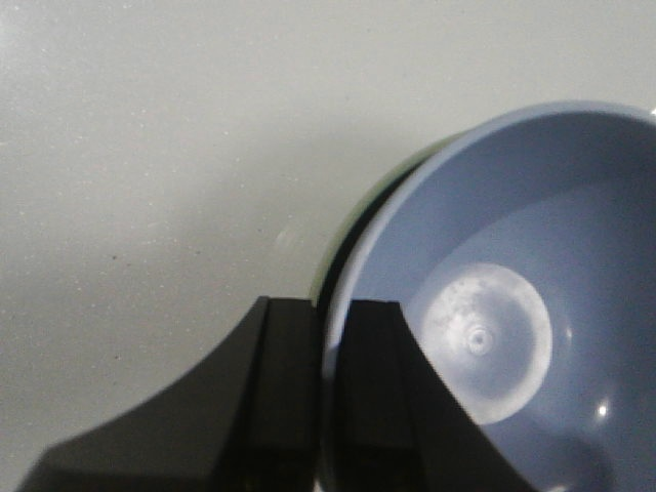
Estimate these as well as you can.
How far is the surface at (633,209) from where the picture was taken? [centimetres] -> That's 15.0 cm.
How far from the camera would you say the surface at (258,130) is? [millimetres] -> Looks like 183 mm.
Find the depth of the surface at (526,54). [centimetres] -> The camera is 20.9 cm from the surface at (526,54).
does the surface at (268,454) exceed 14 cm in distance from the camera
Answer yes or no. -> no
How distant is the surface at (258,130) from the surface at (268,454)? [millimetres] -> About 131 mm apart.
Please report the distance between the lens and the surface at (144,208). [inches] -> Approximately 6.9 in.
